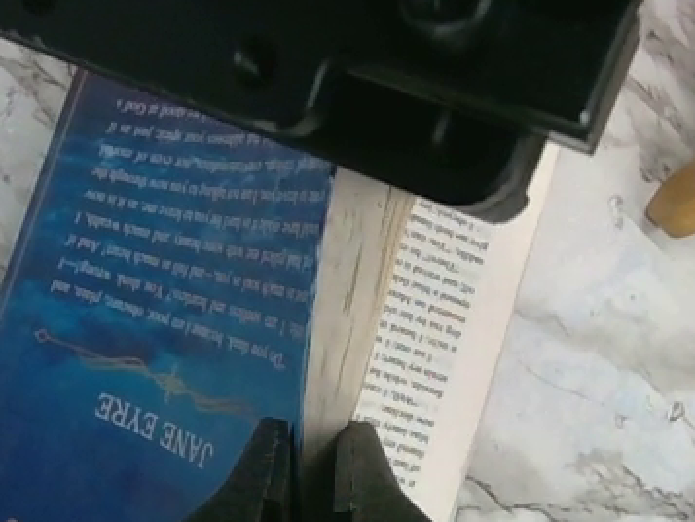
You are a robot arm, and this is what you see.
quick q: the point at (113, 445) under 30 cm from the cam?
Yes
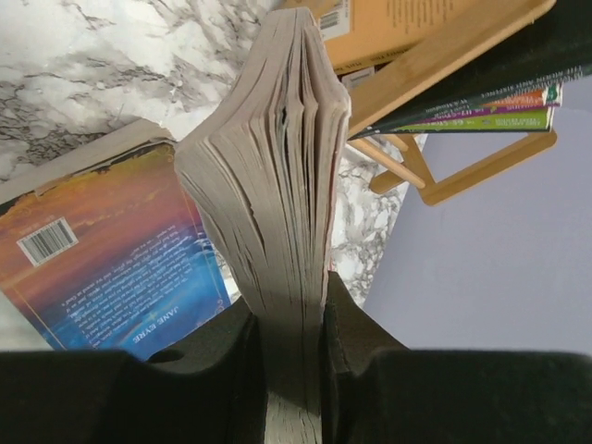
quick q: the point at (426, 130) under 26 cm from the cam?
No
